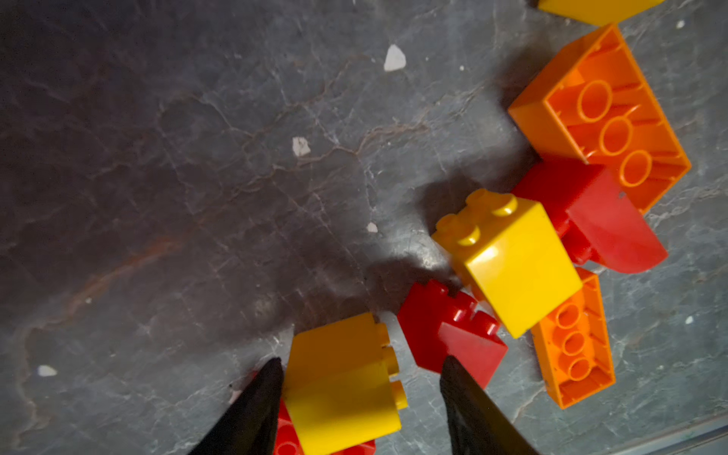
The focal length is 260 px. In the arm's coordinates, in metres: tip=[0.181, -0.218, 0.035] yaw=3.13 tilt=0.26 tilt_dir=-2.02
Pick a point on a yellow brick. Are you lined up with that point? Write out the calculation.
Yellow brick: at (338, 394)
Where the gripper would land: (358, 374)
Error right in the image ≈ -0.008 m
Error up in the image ≈ -0.006 m
Image right, in the arm's axes = (cos(yaw), sin(yaw)) = (cos(3.13), sin(3.13)) = (-1.000, 0.012)
Image up, in the arm's axes = (-sin(yaw), cos(yaw)) = (-0.012, -1.000)
Move = error right × image right + error up × image up = -0.008 × (-1.000, 0.012) + (-0.006) × (-0.012, -1.000) = (0.008, 0.006) m
New position = tip + move = (0.181, -0.218) + (0.008, 0.006) = (0.189, -0.212) m
Distance to move = √(0.008² + 0.006²) = 0.010 m
Lined up (within 0.02 m)? 0.010 < 0.02, so yes
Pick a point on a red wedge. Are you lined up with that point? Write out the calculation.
Red wedge: at (452, 335)
Where the gripper would land: (358, 374)
Error right in the image ≈ 0.034 m
Error up in the image ≈ 0.013 m
Image right, in the arm's axes = (cos(yaw), sin(yaw)) = (cos(3.13), sin(3.13)) = (-1.000, 0.012)
Image up, in the arm's axes = (-sin(yaw), cos(yaw)) = (-0.012, -1.000)
Move = error right × image right + error up × image up = 0.034 × (-1.000, 0.012) + 0.013 × (-0.012, -1.000) = (-0.034, -0.013) m
New position = tip + move = (0.181, -0.218) + (-0.034, -0.013) = (0.147, -0.231) m
Distance to move = √((-0.034)² + (-0.013)²) = 0.036 m
Lined up (within 0.02 m)? 0.036 ≥ 0.02, so no
